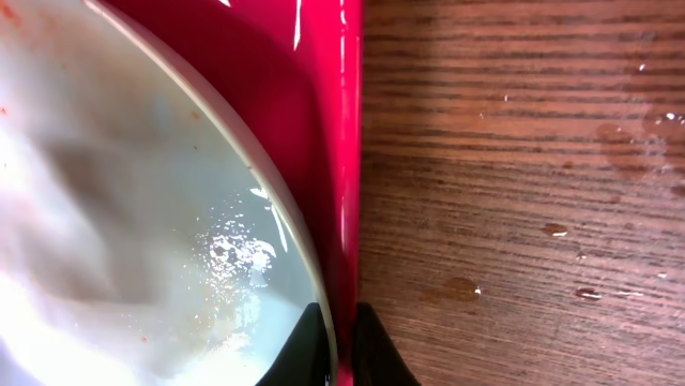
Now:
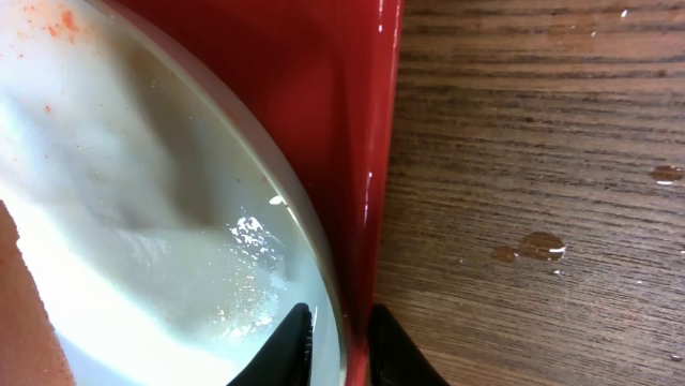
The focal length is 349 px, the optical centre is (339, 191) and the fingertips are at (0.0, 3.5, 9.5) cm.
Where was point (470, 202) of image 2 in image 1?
[397, 250]
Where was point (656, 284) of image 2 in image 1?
[559, 323]
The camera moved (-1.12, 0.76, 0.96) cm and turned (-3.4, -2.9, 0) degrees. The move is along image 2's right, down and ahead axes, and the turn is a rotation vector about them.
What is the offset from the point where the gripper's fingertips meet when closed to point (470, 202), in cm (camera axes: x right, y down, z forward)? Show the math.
In image 1: (397, 250)
Lens distortion: small
Corrected for the turn = (397, 250) rotated by (3.4, 2.9, 0) degrees = (415, 229)
Shift in x = 415 − 470 = -55 px
Pixels from centre = 415 − 339 = 76 px
Depth = (focal length × move right − pixels from centre × move ahead) / shift = (349 × (-1.12) − 76 × 0.96) / (-55) = (-390.88 − 72.96) / (-55) = -463.84 / (-55) = 8.4 cm
Right of the camera = (x − centre x) × depth / focal length = (470 − 339) × 8.4 / 349 = 3.2 cm
Down from the camera = (y − centre y) × depth / focal length = (202 − 191) × 8.4 / 349 = 0.3 cm
From the fingertips = (right, down, depth) − fingertips = (3.2, 0.3, 8.4) − (0.0, 3.5, 9.5) = (3.2, -3.2, -1.1) cm
Would closing now pinch that exact spot? no
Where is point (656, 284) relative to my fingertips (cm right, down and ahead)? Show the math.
In image 1: (559, 323)
Lens distortion: small
Corrected for the turn = (559, 323) rotated by (3.4, 2.9, 0) degrees = (580, 304)
Shift in x = 580 − 656 = -76 px
Pixels from centre = 580 − 339 = 241 px
Depth = (focal length × move right − pixels from centre × move ahead) / shift = (349 × (-1.12) − 241 × 0.96) / (-76) = (-390.88 − 231.36) / (-76) = -622.24 / (-76) = 8.2 cm
Right of the camera = (x − centre x) × depth / focal length = (656 − 339) × 8.2 / 349 = 7.4 cm
Down from the camera = (y − centre y) × depth / focal length = (284 − 191) × 8.2 / 349 = 2.2 cm
From the fingertips = (right, down, depth) − fingertips = (7.4, 2.2, 8.2) − (0.0, 3.5, 9.5) = (7.4, -1.3, -1.3) cm
Would closing now pinch that exact spot? no
